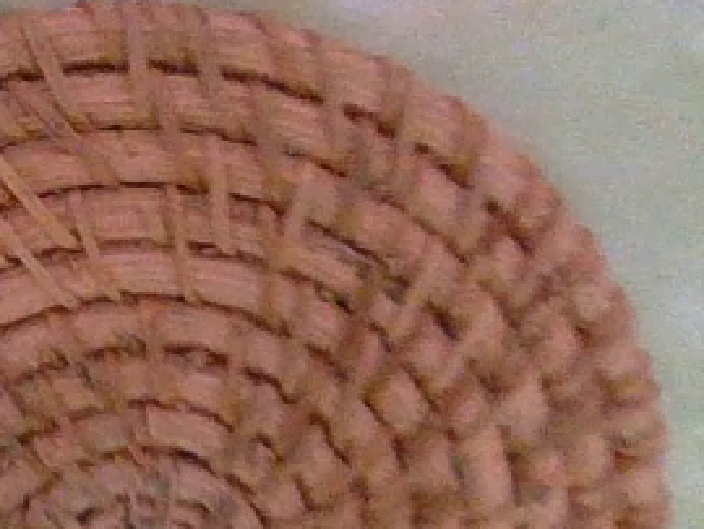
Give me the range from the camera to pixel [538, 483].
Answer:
About 4.0 in
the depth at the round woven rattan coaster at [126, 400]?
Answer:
About 3.7 in
